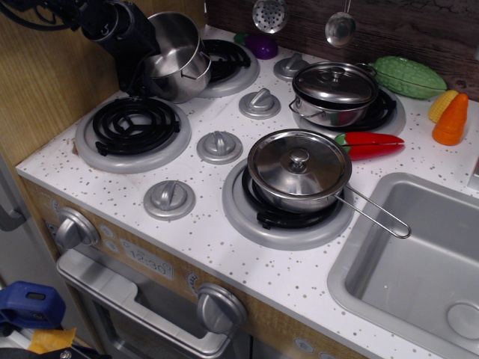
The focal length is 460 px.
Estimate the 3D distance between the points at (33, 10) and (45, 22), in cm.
3.3
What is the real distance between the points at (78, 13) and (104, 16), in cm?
2.3
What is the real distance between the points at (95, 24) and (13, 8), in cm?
10.7
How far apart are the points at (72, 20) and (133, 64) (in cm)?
7.7
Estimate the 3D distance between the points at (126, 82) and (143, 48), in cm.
4.1
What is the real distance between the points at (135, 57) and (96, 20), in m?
0.068
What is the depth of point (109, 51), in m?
0.467
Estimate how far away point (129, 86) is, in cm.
47.7
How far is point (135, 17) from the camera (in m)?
0.438
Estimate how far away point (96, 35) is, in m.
0.432
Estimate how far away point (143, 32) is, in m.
0.448
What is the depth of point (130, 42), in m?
0.449
